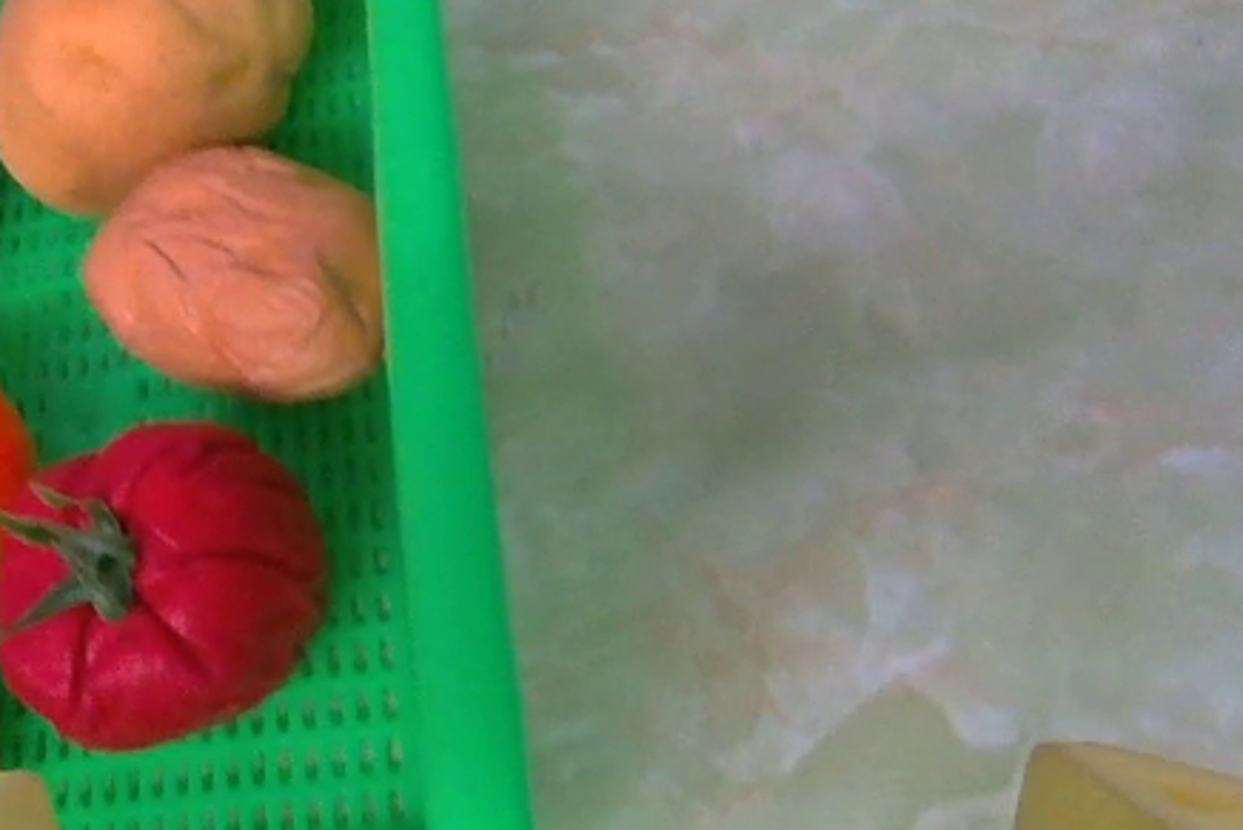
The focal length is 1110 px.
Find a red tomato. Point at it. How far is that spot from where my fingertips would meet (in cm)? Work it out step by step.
Where the fingertips would meet: at (533, 810), depth ≈ 9.3 cm
Red tomato: at (158, 583), depth ≈ 22.1 cm
Ahead = object depth - fingertip depth = 22.1 - 9.3 = 12.8 cm
Right of the fingertips ≈ -7.3 cm
Down from the fingertips ≈ 0.5 cm
Distance = √(ahead² + right² + down²) = √(12.8² + (-7.3)² + 0.5²) = 14.7 cm
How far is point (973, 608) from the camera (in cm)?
24.6
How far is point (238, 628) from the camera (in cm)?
22.5
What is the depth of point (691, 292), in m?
0.291
